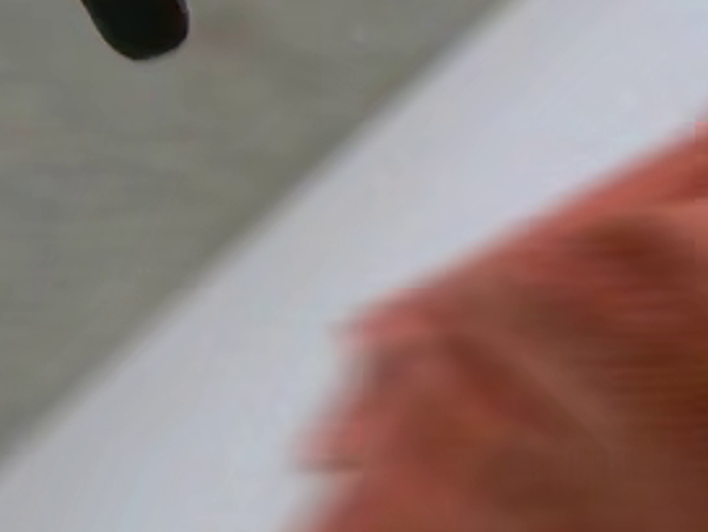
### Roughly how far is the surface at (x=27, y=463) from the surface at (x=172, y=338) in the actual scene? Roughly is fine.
10 cm

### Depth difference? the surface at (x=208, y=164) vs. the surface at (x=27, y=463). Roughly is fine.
10 cm

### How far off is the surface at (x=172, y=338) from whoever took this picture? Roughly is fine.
57 cm

